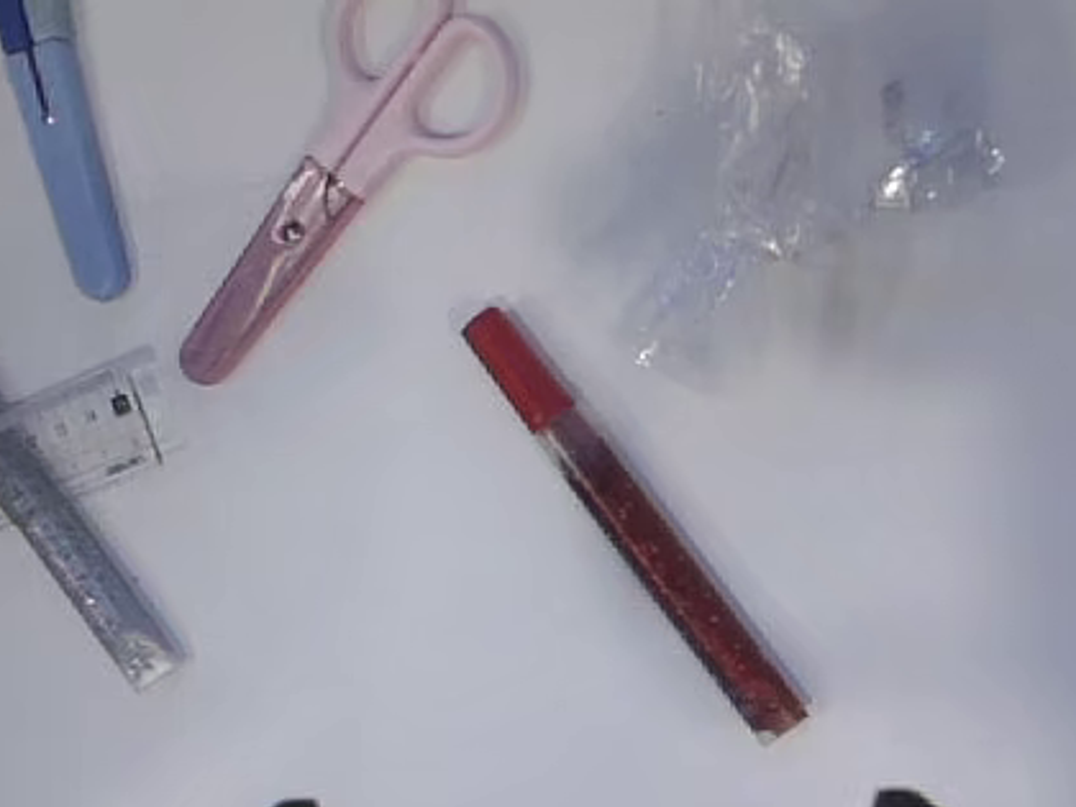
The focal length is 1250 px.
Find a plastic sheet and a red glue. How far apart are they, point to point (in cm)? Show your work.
Plastic sheet: at (798, 154), depth ≈ 30.0 cm
Red glue: at (631, 526), depth ≈ 31.6 cm
Gap in the image plane ≈ 9.6 cm
Depth gap = 31.6 - 30.0 = 1.6 cm
Total distance = √(gap in the image plane² + depth gap²) = √(9.6² + 1.6²) = 9.7 cm
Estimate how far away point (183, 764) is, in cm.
36.8
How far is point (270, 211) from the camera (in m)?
0.335
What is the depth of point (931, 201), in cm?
29.7
